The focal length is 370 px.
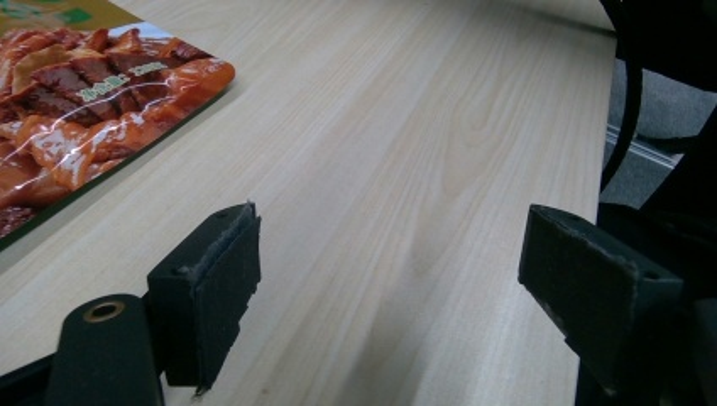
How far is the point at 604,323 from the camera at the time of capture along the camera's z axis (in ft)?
0.226

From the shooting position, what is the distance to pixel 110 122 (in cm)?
15.9

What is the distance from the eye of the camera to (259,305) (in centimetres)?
13.4

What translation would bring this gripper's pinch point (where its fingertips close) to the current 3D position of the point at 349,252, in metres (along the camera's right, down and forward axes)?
(-0.013, 0.013, 0.036)

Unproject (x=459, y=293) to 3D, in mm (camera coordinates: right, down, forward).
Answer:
(40, 36, 147)

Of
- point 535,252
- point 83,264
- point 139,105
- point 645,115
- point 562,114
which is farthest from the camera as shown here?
point 645,115

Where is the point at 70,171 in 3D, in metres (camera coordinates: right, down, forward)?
(-0.114, -0.013, 0.144)

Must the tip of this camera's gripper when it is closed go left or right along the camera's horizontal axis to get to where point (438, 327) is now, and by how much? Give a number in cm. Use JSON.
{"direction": "right", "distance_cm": 2.1}

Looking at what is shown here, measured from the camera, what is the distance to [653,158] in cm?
115.6

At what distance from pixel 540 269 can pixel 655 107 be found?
158.4 centimetres

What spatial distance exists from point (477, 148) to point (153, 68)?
0.169m

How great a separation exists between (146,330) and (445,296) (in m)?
0.112

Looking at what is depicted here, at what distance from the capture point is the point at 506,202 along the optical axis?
176mm

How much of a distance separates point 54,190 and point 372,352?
134 millimetres

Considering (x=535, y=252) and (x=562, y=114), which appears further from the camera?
(x=562, y=114)

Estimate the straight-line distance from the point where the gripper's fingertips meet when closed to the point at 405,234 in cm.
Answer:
4.7

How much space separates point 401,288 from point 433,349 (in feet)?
0.082

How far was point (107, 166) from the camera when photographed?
0.148 metres

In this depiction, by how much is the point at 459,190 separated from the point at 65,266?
0.534ft

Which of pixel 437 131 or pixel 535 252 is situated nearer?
pixel 535 252

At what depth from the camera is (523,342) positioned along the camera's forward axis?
13.9cm

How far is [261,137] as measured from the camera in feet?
0.579

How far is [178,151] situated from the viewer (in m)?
0.166

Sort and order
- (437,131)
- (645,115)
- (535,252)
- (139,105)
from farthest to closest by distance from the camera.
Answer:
(645,115) > (437,131) > (139,105) > (535,252)

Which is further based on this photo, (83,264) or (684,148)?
(684,148)

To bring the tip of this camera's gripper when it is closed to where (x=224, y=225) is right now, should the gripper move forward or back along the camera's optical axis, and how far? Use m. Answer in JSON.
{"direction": "back", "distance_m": 0.031}

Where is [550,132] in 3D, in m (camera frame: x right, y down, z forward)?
(0.109, -0.040, 0.208)
